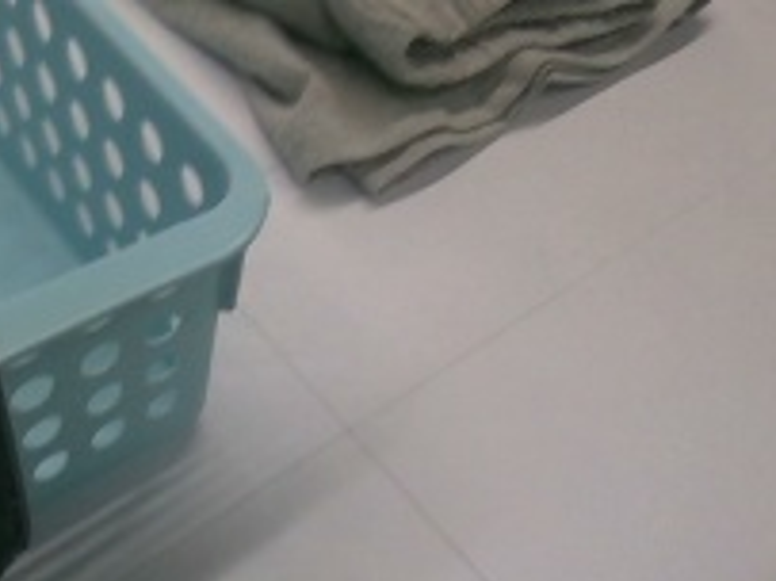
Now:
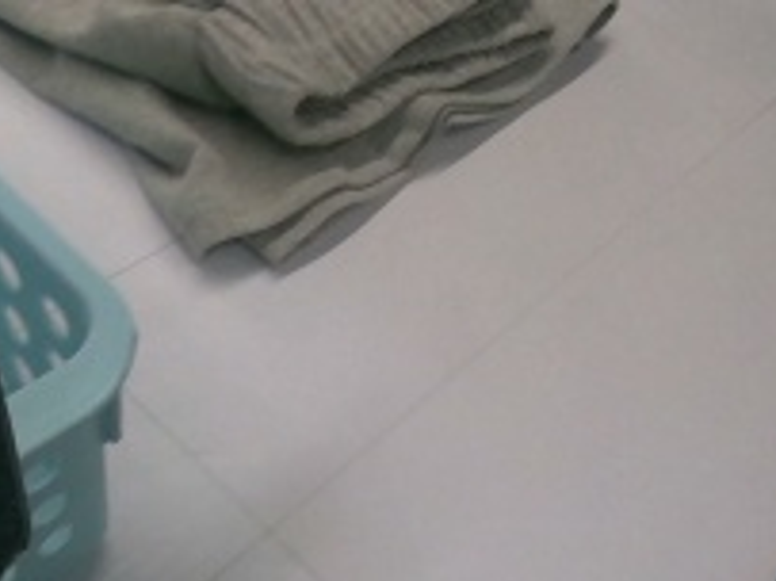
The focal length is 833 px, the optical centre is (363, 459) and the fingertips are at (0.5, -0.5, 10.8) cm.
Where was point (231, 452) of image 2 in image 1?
[318, 357]
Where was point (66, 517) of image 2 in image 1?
[174, 382]
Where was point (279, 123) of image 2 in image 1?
[389, 61]
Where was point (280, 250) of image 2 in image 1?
[379, 181]
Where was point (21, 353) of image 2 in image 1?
[146, 225]
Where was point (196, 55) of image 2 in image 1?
out of view
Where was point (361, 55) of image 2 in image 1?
[471, 6]
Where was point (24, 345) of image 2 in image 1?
[153, 217]
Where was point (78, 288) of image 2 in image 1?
[219, 153]
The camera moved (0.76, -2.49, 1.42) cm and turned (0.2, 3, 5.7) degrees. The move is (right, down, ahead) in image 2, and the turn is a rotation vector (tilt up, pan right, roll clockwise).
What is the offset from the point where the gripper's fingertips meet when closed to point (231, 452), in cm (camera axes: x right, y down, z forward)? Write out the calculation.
Match in image 1: (318, 357)
Lens distortion: small
With the camera's turn undone = (318, 357) rotated by (-0.2, -3, -5.7) degrees = (264, 367)
Disparity in y = 367 - 452 = -85 px
Pixels from centre = 367 - 459 = -92 px
Depth = (focal length * move down - pixels from centre * move ahead) / disparity = (833 * (-2.49) - (-92) * 1.42) / (-85) = (-2074.17 - (-130.64)) / (-85) = -1943.53 / (-85) = 22.9 cm
Right of the camera = (x - centre x) * depth / focal length = (231 - 363) * 22.9 / 833 = -3.6 cm
Down from the camera = (y - centre y) * depth / focal length = (452 - 459) * 22.9 / 833 = -0.2 cm
From the fingertips = (right, down, depth) - fingertips = (-3.6, -0.2, 22.9) - (0.5, -0.5, 10.8) = (-4.1, 0.3, 12.1) cm
Between the fingers? no
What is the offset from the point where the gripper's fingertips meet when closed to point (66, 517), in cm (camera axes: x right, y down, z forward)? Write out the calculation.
Match in image 1: (174, 382)
Lens distortion: small
With the camera's turn undone = (174, 382) rotated by (-0.2, -3, -5.7) degrees = (121, 405)
Disparity in y = 405 - 517 = -112 px
Pixels from centre = 405 - 459 = -54 px
Depth = (focal length * move down - pixels from centre * move ahead) / disparity = (833 * (-2.49) - (-54) * 1.42) / (-112) = (-2074.17 - (-76.68)) / (-112) = -1997.49 / (-112) = 17.8 cm
Right of the camera = (x - centre x) * depth / focal length = (66 - 363) * 17.8 / 833 = -6.3 cm
Down from the camera = (y - centre y) * depth / focal length = (517 - 459) * 17.8 / 833 = 1.2 cm
From the fingertips = (right, down, depth) - fingertips = (-6.3, 1.2, 17.8) - (0.5, -0.5, 10.8) = (-6.8, 1.7, 7.0) cm
Between the fingers? no
